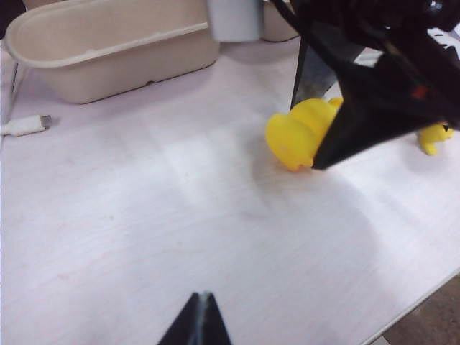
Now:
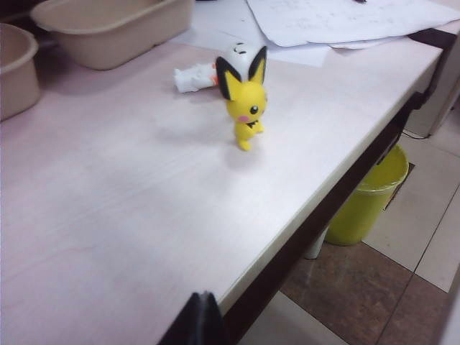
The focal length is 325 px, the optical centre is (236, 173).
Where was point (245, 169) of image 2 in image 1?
[431, 176]
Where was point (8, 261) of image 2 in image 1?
[190, 208]
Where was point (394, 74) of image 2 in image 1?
out of view
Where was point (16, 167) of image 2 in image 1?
[195, 122]
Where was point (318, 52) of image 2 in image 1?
out of view
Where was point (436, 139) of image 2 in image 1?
out of view
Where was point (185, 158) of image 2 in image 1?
hidden
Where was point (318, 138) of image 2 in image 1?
out of view
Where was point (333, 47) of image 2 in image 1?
out of view
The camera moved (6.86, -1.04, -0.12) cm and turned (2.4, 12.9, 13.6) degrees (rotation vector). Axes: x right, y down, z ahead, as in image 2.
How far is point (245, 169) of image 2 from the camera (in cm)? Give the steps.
Match in image 1: (431, 176)
Lens distortion: small
With the camera's turn undone = (431, 176) rotated by (-2.4, -12.9, -13.6) degrees = (340, 155)
Shift in x = 340 - 245 = 95 px
Pixels from centre = 340 - 236 = 104 px
Depth = (focal length * move right - pixels from centre * move ahead) / shift = (325 * 6.86 - 104 * (-0.12)) / 95 = (2229.5 - (-12.48)) / 95 = 2241.98 / 95 = 23.6 cm
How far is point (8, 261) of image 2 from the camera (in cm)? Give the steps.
Match in image 1: (190, 208)
Lens distortion: small
With the camera's turn undone = (190, 208) rotated by (-2.4, -12.9, -13.6) degrees = (124, 244)
Shift in x = 124 - 8 = 116 px
Pixels from centre = 124 - 236 = -112 px
Depth = (focal length * move right - pixels from centre * move ahead) / shift = (325 * 6.86 - (-112) * (-0.12)) / 116 = (2229.5 - 13.44) / 116 = 2216.06 / 116 = 19.1 cm
